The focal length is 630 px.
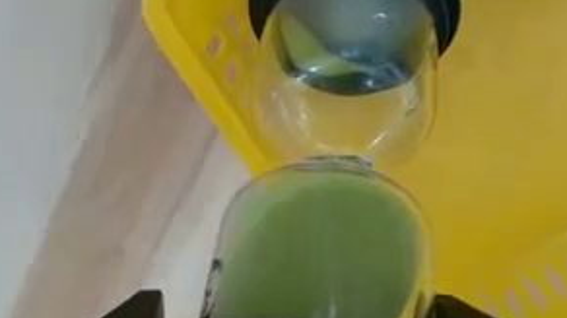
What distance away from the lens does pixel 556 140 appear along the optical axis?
19.8 cm

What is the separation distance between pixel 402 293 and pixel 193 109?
11.2 cm

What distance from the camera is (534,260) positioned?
0.672 ft

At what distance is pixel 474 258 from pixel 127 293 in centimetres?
11.7

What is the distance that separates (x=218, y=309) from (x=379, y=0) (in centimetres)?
6.7

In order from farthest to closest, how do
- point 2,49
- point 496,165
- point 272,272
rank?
point 496,165, point 2,49, point 272,272

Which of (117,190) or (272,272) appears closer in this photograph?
(272,272)

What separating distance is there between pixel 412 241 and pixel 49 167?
0.133 m

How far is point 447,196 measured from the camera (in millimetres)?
203

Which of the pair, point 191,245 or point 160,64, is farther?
point 191,245

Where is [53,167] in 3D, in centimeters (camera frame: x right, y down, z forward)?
(-7.2, 0.3, 19.3)

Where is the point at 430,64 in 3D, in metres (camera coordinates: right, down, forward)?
(0.028, -0.018, 0.125)

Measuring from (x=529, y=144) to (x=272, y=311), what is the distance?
0.450ft

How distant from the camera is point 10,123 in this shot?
18.7 centimetres

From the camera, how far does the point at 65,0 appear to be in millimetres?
176

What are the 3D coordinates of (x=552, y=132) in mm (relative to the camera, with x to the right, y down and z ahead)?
(80, -7, 197)

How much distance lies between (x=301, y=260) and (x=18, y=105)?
12.9cm

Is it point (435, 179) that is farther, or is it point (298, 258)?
point (435, 179)

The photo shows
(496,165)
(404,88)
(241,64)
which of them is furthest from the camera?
(496,165)

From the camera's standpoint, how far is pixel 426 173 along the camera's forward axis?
0.200 metres

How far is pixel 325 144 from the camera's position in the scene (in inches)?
4.53

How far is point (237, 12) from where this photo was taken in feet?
0.531

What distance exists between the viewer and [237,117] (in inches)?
5.63
